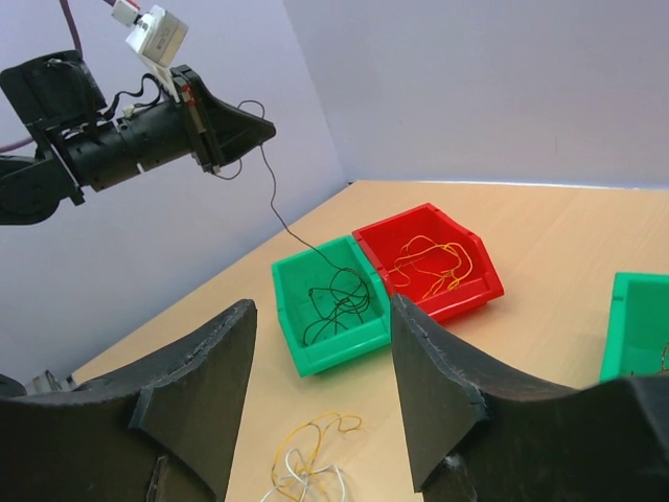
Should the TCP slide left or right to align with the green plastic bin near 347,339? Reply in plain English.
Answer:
Horizontally, the green plastic bin near 347,339 is offset from the gripper to the right.
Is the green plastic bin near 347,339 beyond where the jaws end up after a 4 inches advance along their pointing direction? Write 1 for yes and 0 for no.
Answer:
1
